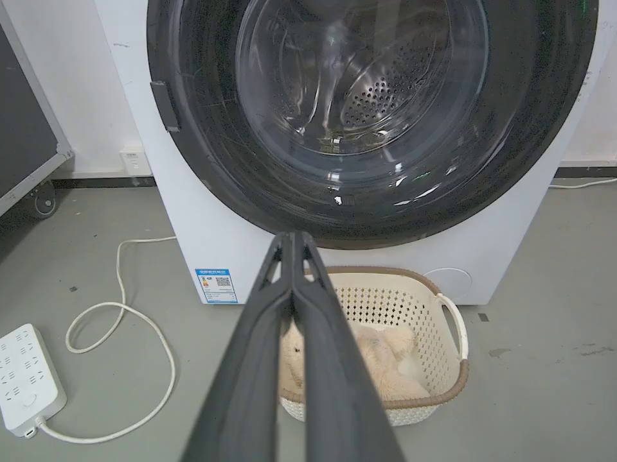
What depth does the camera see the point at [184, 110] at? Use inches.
I'd estimate 15.1 in.
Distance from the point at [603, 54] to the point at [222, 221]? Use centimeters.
I get 56.1 cm.
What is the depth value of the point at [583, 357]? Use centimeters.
Around 59.8 cm.
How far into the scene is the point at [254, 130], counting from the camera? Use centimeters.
44.1 cm or so.
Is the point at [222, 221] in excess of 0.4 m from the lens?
Yes
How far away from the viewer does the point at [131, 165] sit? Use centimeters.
The point at [131, 165] sits about 108.2 cm away.
